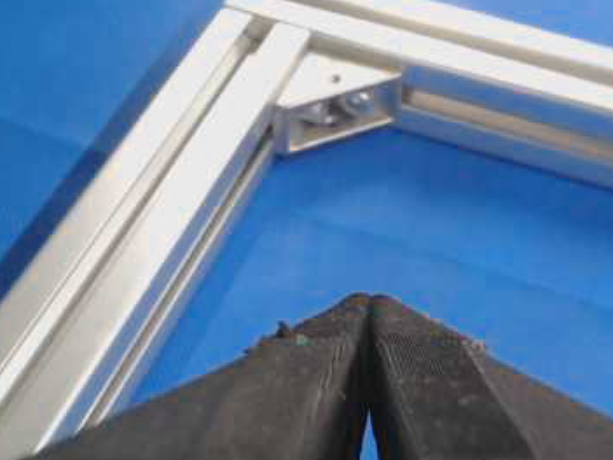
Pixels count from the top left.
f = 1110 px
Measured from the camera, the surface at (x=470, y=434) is 8.8 cm away.
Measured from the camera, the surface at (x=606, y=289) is 30.1 cm away.
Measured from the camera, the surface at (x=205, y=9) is 38.0 cm away.
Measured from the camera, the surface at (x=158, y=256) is 27.3 cm away.
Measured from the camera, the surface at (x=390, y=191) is 32.4 cm away.
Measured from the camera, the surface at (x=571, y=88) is 31.8 cm away.
